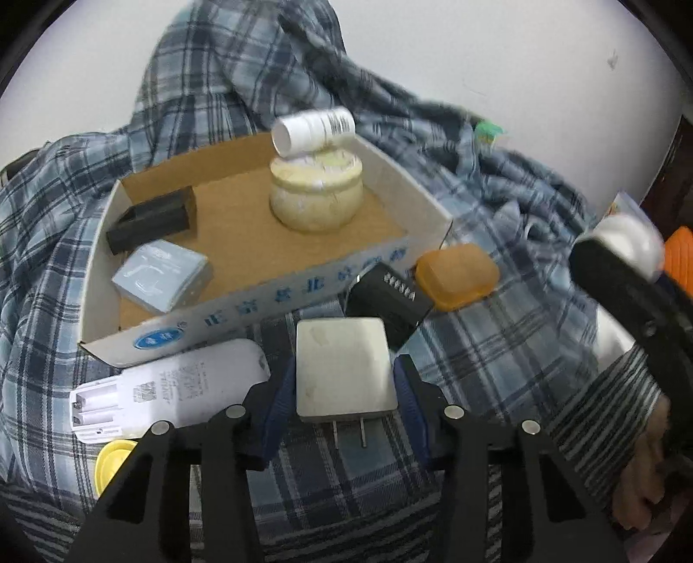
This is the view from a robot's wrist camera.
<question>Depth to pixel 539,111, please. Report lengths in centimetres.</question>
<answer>47.3 cm.</answer>
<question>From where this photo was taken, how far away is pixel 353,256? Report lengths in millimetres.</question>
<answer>138 mm.</answer>
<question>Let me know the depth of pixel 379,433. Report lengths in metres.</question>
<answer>0.120 m.</answer>
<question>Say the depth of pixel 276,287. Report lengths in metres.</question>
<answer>0.127 m.</answer>
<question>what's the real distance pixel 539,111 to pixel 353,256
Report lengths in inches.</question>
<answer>31.9 in.</answer>
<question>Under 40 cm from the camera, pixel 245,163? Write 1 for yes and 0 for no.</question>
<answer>1</answer>
